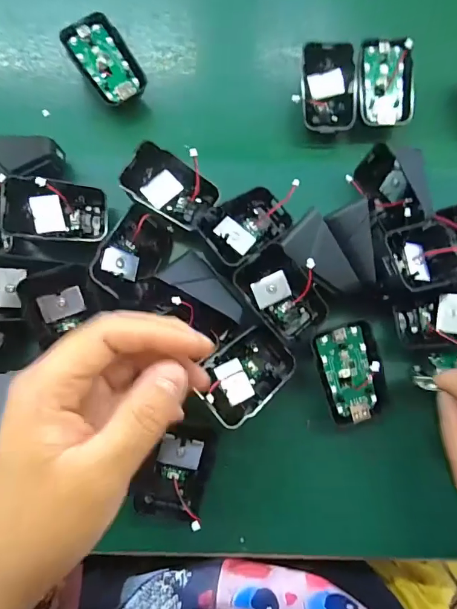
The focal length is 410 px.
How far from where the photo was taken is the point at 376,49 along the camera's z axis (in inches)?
13.14

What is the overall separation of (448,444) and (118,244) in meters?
0.256

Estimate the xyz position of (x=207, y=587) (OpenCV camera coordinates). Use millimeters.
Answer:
(-14, 185, 265)

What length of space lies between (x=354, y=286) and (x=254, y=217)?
0.097 metres

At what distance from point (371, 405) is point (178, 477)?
141 millimetres

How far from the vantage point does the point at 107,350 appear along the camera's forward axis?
0.167 m

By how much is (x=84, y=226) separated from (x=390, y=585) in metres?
0.455

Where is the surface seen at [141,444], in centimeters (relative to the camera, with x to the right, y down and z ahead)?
(-3.4, 5.5, 15.9)

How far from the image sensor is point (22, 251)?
318 millimetres

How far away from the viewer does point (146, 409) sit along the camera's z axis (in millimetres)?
160

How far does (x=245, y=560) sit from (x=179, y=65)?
407mm

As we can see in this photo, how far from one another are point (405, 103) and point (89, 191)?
26.6 centimetres

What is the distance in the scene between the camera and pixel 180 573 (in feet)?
0.888

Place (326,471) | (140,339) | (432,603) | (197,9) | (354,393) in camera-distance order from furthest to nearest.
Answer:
(197,9), (432,603), (326,471), (354,393), (140,339)

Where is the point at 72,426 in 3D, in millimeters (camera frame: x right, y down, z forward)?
(-61, 48, 159)

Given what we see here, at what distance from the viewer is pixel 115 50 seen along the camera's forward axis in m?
0.335

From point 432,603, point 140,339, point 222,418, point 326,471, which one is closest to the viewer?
point 140,339

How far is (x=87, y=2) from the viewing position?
0.889 m

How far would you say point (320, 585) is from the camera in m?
0.271

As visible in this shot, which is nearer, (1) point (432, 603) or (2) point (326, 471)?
(2) point (326, 471)

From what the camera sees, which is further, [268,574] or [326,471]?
[326,471]

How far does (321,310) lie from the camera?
29.1cm

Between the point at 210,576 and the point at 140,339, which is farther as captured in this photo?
the point at 210,576
